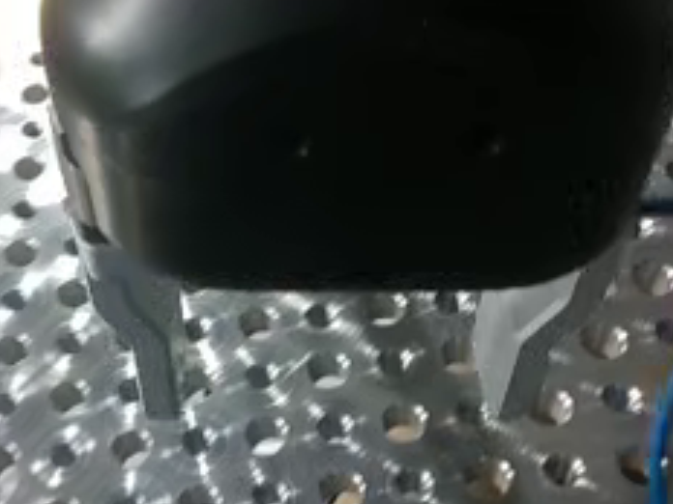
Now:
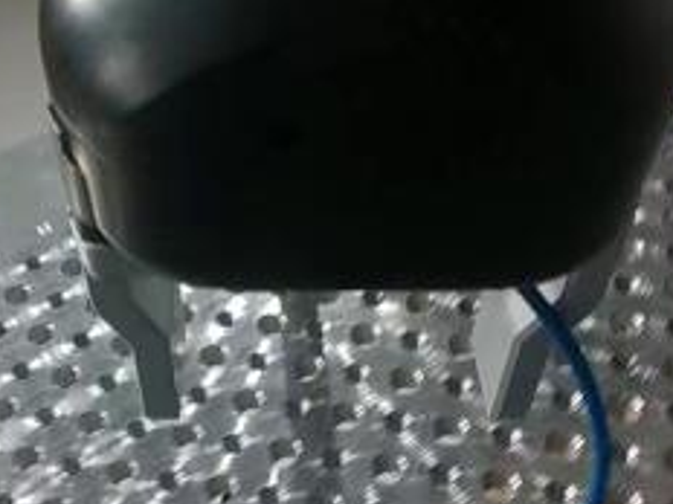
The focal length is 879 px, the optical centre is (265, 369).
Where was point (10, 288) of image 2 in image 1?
out of view
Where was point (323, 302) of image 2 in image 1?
hidden
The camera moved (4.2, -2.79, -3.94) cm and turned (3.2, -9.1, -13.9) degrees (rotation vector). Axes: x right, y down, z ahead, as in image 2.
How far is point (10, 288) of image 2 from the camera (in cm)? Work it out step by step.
In image 1: out of view, so can't triangulate
Depth: about 28.8 cm
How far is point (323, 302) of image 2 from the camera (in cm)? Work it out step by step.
In image 1: hidden, so can't triangulate
Depth: about 26.8 cm
